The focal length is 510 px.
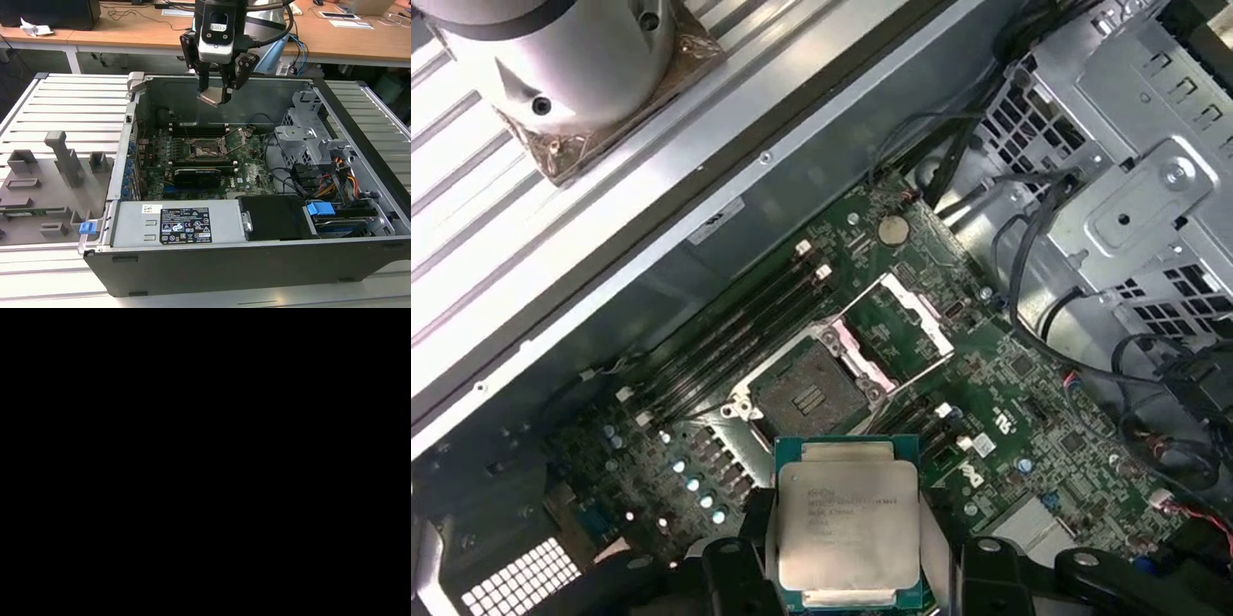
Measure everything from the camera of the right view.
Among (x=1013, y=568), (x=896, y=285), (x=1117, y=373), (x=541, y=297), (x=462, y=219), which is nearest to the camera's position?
(x=1013, y=568)

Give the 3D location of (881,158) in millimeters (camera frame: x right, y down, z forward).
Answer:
(42, -103, 338)

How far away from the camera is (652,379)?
13.19 inches

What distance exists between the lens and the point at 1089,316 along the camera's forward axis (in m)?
0.347

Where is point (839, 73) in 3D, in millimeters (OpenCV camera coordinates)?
(8, -92, 195)

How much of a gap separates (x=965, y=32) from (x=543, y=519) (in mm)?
350

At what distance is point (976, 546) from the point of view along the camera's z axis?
0.110 metres

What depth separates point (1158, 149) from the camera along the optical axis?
259mm

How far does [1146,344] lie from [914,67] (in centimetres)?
25.8

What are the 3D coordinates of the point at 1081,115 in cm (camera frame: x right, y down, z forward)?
(13.8, -10.3, 26.4)

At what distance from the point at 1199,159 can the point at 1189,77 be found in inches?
1.72

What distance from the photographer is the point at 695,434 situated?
0.333 m

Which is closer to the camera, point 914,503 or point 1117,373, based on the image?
point 914,503

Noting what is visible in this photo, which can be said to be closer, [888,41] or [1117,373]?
[888,41]

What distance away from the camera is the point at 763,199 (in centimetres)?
25.1

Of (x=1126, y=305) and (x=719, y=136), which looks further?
(x=719, y=136)

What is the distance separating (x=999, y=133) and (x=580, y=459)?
34.9 cm

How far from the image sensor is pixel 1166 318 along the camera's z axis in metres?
0.315

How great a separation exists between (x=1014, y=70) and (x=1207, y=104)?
0.324 feet

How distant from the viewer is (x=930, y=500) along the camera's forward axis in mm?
144

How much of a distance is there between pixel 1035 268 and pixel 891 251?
0.102 metres

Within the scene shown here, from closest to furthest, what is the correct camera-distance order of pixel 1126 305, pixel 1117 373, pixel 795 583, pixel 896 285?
pixel 795 583, pixel 896 285, pixel 1117 373, pixel 1126 305

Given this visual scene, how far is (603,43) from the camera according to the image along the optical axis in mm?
307
